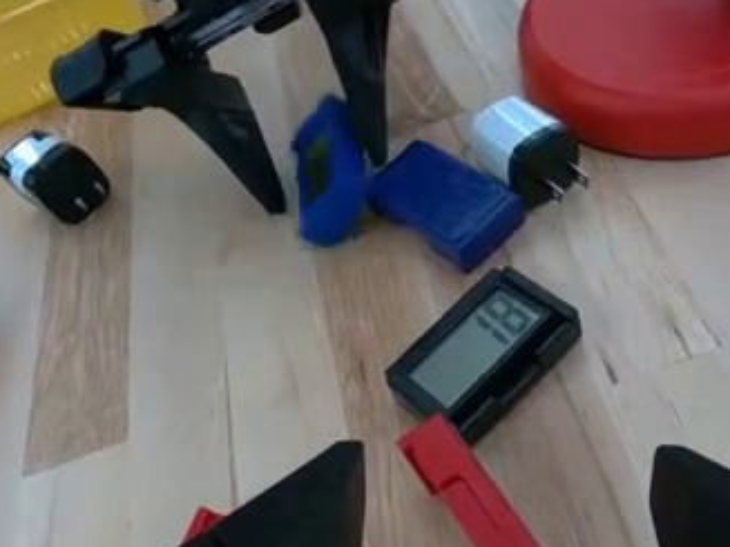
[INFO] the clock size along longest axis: 62 mm
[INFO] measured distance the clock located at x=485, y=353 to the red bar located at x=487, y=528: 73 mm
